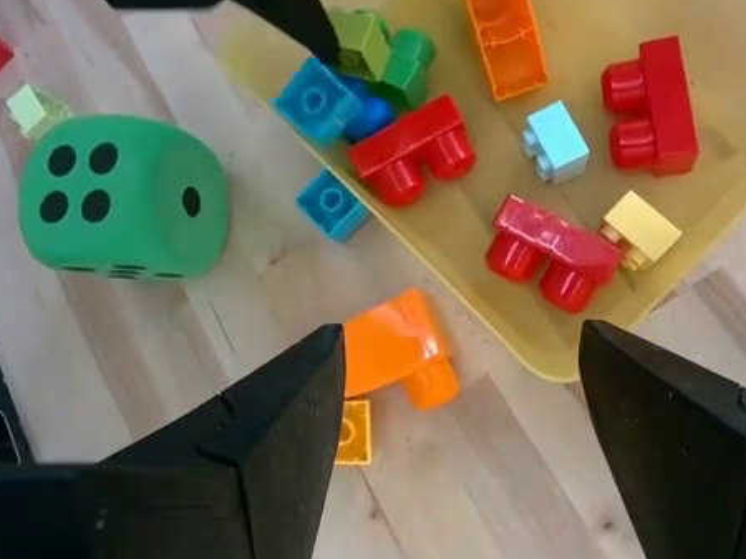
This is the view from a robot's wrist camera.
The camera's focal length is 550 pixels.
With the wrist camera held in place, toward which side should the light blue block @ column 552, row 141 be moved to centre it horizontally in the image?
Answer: Left
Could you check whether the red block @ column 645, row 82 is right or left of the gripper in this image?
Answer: Right
